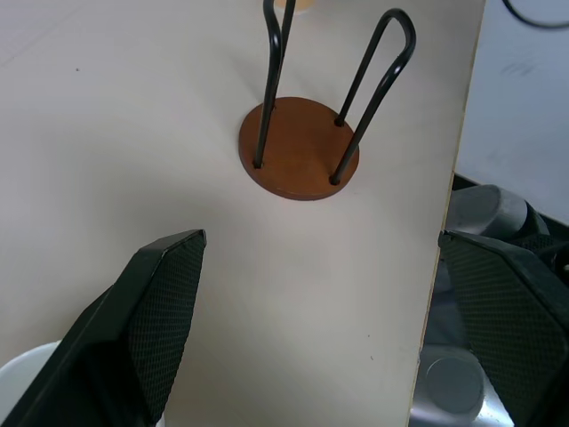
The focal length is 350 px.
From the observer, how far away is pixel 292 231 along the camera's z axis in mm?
268

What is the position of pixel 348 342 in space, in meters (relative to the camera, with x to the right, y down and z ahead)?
(0.044, 0.087, 0.240)

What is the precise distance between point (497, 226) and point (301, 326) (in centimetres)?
30.1

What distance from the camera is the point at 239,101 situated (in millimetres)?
312

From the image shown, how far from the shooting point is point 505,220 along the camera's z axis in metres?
0.41

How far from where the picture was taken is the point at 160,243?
0.09 metres

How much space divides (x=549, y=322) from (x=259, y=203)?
0.23 metres

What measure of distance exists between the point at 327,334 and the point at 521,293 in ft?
0.61

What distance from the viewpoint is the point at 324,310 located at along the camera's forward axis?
0.25m

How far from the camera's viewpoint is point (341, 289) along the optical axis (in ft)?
0.84

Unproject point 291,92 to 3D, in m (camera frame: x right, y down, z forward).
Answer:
(0.006, -0.113, 0.325)

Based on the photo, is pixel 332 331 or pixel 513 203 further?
pixel 513 203

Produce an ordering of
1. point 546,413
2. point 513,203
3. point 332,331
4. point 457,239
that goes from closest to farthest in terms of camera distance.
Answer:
point 546,413 < point 457,239 < point 332,331 < point 513,203

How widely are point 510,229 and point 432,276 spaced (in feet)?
0.70

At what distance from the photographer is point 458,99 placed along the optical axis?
0.37m

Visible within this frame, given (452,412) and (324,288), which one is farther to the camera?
(452,412)

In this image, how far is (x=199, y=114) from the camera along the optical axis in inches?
11.79

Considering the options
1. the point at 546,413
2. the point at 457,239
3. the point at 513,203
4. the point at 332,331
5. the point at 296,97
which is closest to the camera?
the point at 546,413

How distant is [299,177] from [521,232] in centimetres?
31.8

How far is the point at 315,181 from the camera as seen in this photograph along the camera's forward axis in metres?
0.28

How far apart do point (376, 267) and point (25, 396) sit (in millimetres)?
241

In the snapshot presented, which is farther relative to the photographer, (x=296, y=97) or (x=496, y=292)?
(x=296, y=97)

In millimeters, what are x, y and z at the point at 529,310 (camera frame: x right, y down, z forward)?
(46, 18, 66)
